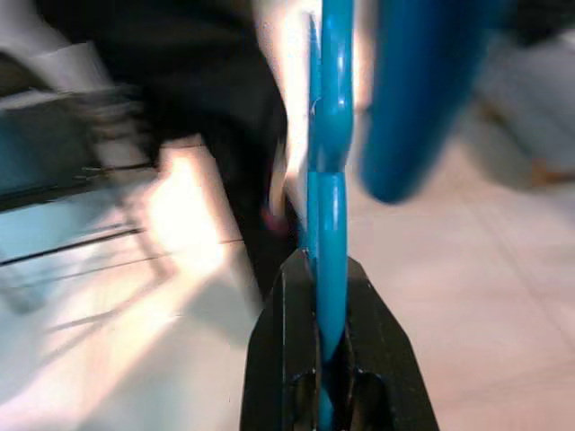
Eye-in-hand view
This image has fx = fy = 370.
Depth of the point at x=291, y=326 from the viewer (metres)?
Answer:
0.066
Please estimate how far the point at x=456, y=312 lies from the point at x=72, y=138. Use metres.
Answer:
0.992
Estimate the distance that separates the point at x=69, y=133 and the point at x=172, y=364. Use metres.
Answer:
0.594
I want to know how far the point at x=72, y=138 is from the camera. Use metres.
Answer:
0.846
How far is the point at x=26, y=159 to the point at x=291, y=326 (metres)?
Answer:
0.974
